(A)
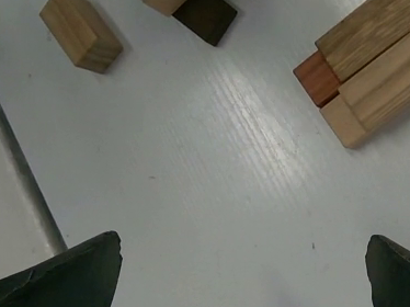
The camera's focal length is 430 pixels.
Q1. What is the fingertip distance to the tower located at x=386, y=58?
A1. Roughly 15 cm.

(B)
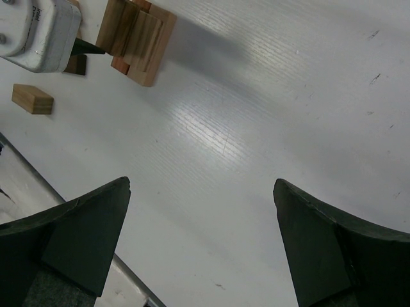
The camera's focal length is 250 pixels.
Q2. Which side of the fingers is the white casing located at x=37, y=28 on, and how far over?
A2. 9 cm to the left.

